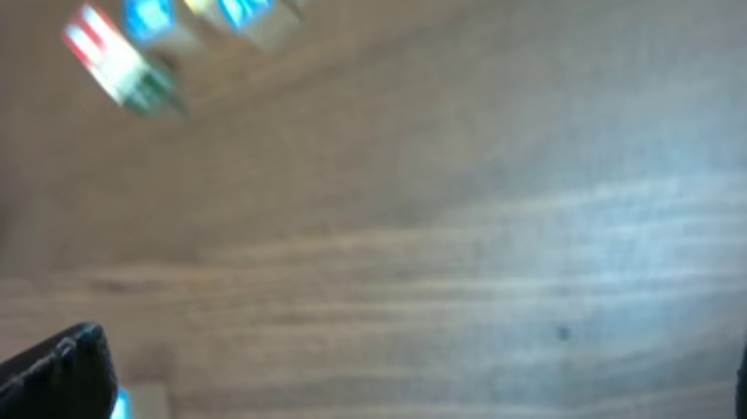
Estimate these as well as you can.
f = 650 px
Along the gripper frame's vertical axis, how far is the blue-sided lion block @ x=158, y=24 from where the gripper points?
Down by 1.4 inches
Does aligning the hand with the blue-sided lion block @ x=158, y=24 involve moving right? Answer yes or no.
No
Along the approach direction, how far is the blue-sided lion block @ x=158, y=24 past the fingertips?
11.7 inches
